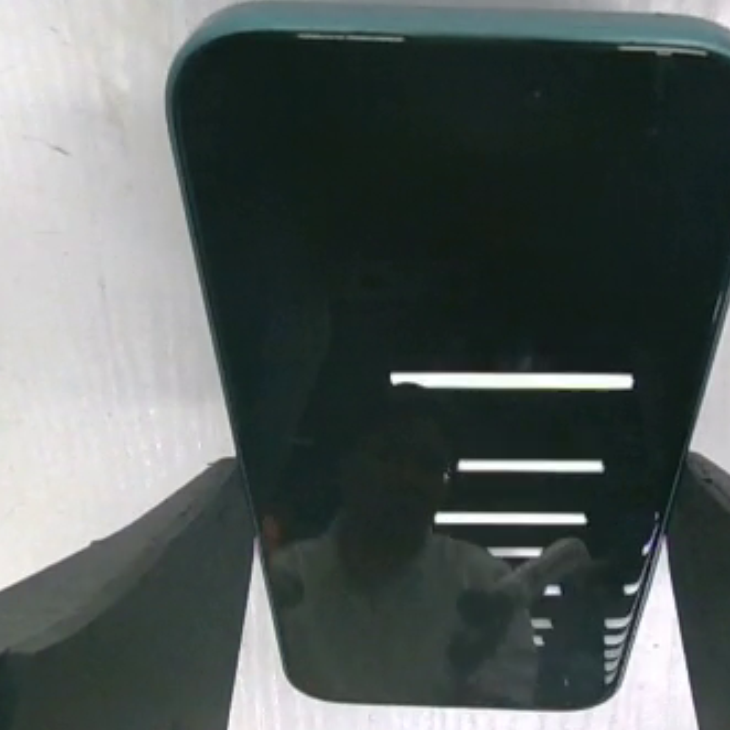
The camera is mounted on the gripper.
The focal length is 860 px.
What does the phone at [470, 219] measure across?
To fit around the phone at [470, 219], the fingers should spread 7.0 centimeters.
